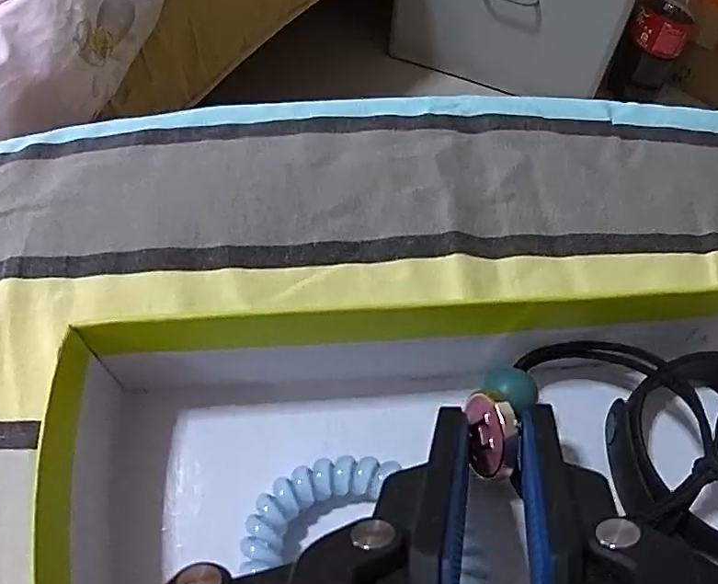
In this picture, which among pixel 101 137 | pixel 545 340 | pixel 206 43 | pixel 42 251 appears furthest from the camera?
pixel 206 43

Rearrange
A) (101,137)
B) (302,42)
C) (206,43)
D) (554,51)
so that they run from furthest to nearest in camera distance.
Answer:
(302,42) → (554,51) → (206,43) → (101,137)

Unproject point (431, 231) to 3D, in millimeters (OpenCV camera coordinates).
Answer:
(21, -18, 165)

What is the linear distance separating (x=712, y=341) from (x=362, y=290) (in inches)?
3.92

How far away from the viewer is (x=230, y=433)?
13.2cm

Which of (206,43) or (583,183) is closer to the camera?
(583,183)

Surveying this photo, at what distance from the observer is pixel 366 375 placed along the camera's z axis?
13.3cm

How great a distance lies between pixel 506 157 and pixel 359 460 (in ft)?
0.363

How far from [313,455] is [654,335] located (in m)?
0.090

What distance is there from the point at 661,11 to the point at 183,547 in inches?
39.12

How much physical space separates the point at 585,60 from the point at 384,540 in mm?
920

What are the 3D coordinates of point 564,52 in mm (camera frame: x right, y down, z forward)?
(321, -396, 824)

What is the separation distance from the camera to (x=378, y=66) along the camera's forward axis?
965mm

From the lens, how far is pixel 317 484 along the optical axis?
12.2 centimetres

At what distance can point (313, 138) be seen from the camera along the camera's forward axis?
184 millimetres

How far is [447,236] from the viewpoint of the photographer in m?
0.164

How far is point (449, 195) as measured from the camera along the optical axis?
0.172 metres

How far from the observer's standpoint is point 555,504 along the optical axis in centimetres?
8.3

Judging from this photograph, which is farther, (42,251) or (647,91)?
(647,91)

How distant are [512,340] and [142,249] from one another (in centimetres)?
10.9

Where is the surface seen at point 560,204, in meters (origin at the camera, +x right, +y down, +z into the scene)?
(0.064, -0.028, 0.172)

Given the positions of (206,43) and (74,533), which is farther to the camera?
(206,43)

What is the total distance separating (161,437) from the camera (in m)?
0.132
